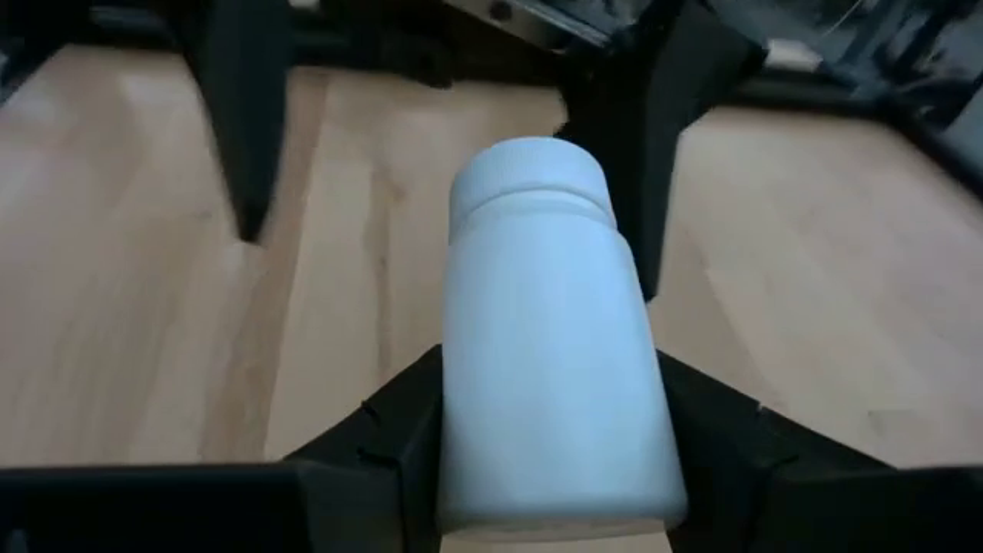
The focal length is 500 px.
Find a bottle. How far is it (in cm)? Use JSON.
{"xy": [558, 446], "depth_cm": 7.0}
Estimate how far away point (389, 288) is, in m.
0.25
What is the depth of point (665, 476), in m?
0.07
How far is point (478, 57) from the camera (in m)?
0.40
